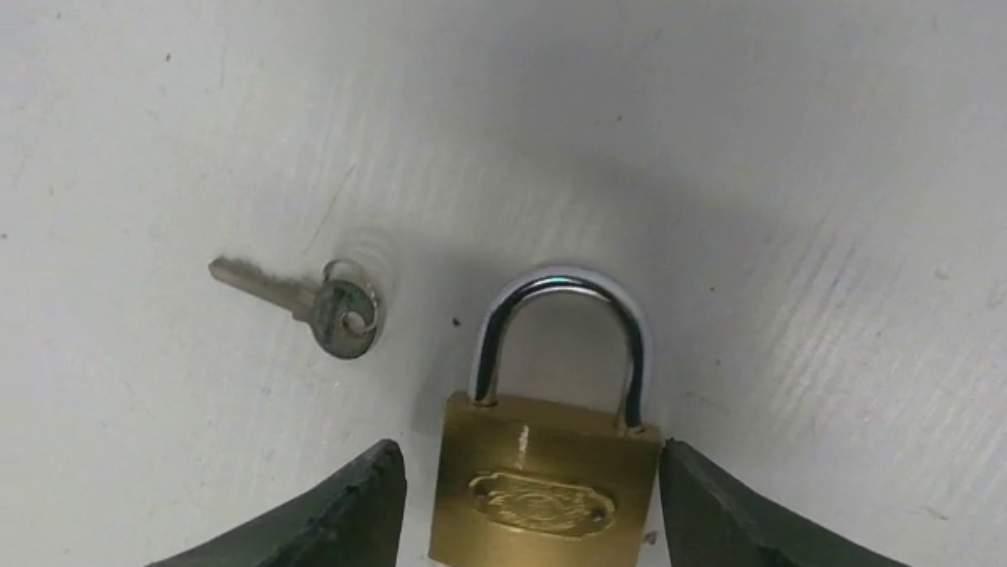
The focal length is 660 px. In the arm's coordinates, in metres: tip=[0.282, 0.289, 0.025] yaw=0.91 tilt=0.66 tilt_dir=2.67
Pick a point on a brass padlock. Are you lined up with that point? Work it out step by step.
Brass padlock: at (543, 482)
Going straight down, the gripper lands at: (534, 454)
Error right in the image ≈ 0.004 m
Error up in the image ≈ -0.002 m
Image right, in the arm's axes = (cos(yaw), sin(yaw)) = (cos(0.91), sin(0.91)) = (0.614, 0.790)
Image up, in the arm's axes = (-sin(yaw), cos(yaw)) = (-0.790, 0.614)
Move = error right × image right + error up × image up = 0.004 × (0.614, 0.790) + (-0.002) × (-0.790, 0.614) = (0.004, 0.002) m
New position = tip + move = (0.282, 0.289) + (0.004, 0.002) = (0.286, 0.291) m
Length of the move = √(0.004² + 0.002²) = 0.004 m
Lined up (within 0.02 m)? 0.004 < 0.02, so yes
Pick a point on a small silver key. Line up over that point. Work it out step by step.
Small silver key: at (342, 308)
Going straight down, the gripper lands at: (534, 454)
Error right in the image ≈ -0.045 m
Error up in the image ≈ 0.032 m
Image right, in the arm's axes = (cos(yaw), sin(yaw)) = (cos(0.91), sin(0.91)) = (0.614, 0.790)
Image up, in the arm's axes = (-sin(yaw), cos(yaw)) = (-0.790, 0.614)
Move = error right × image right + error up × image up = -0.045 × (0.614, 0.790) + 0.032 × (-0.790, 0.614) = (-0.053, -0.016) m
New position = tip + move = (0.282, 0.289) + (-0.053, -0.016) = (0.229, 0.273) m
Length of the move = √((-0.053)² + (-0.016)²) = 0.055 m
Lined up already (within 0.02 m)? 0.055 ≥ 0.02, so no
